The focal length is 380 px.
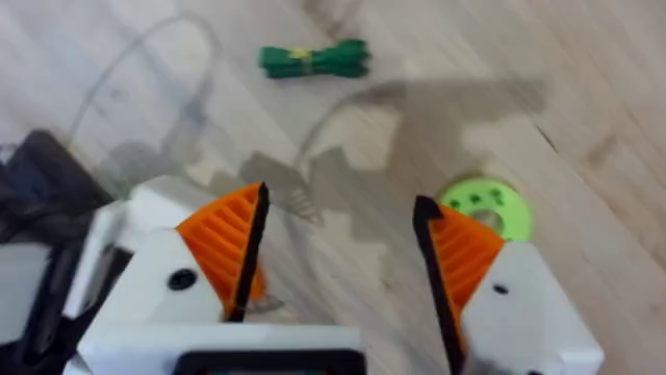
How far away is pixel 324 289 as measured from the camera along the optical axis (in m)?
0.411

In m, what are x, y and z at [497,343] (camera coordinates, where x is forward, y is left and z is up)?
(0.095, -0.040, -0.040)

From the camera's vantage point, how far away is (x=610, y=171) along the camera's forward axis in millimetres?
348

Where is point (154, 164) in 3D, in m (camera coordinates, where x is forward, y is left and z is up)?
(0.409, 0.197, 0.019)

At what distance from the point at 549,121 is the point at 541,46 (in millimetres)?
67

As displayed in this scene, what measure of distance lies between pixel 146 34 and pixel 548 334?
420 millimetres

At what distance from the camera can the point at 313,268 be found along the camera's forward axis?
1.337 ft

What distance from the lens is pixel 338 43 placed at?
35.0 centimetres

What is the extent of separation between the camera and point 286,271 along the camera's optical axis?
1.354 ft

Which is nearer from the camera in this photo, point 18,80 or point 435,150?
point 435,150

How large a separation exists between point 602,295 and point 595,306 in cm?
1.3

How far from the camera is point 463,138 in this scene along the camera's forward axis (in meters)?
0.360

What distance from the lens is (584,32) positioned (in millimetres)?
330

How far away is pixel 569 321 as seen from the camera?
0.326 feet

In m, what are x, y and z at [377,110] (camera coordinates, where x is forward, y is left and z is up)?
(0.366, -0.038, 0.068)

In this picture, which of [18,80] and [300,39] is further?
[18,80]

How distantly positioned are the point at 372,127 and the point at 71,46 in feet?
1.058

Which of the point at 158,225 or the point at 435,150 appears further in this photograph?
the point at 435,150

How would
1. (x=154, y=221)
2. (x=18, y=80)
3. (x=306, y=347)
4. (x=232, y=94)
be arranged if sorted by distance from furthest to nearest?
(x=18, y=80)
(x=232, y=94)
(x=154, y=221)
(x=306, y=347)

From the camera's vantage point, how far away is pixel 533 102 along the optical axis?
13.63 inches

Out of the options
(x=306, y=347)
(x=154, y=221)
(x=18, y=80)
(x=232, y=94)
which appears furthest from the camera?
(x=18, y=80)

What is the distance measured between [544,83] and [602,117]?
2.33 inches

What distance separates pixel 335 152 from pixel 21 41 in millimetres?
352
